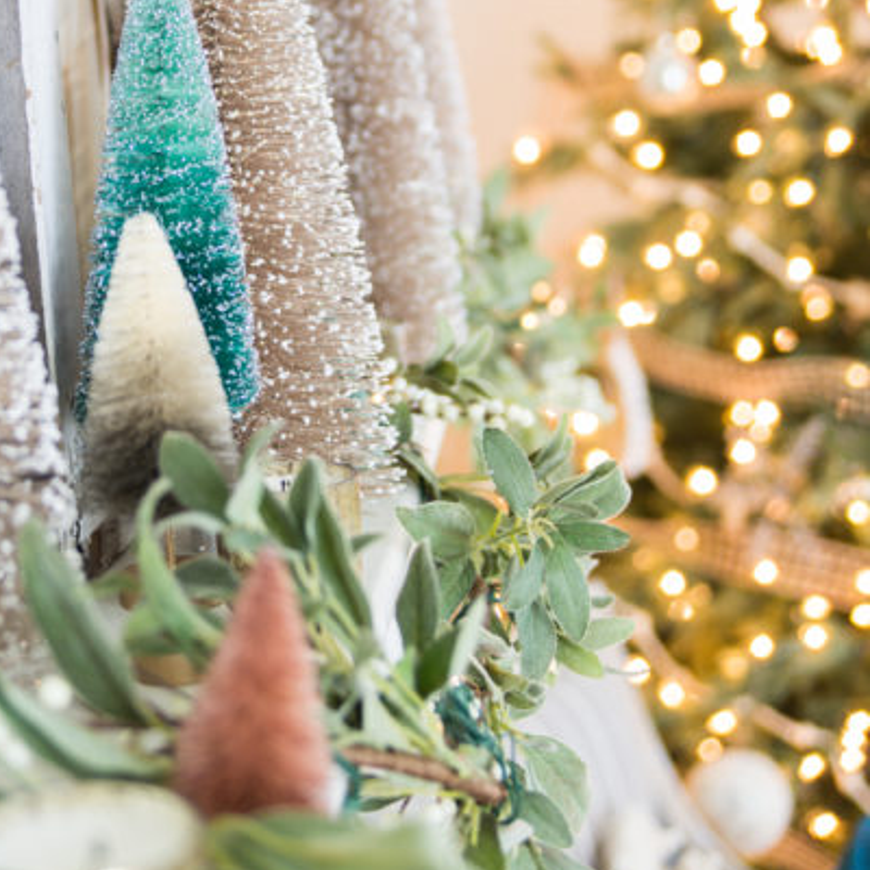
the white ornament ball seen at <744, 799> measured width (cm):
7.6
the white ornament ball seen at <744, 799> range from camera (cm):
135.9
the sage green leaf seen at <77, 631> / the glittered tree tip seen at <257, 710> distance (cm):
7.8
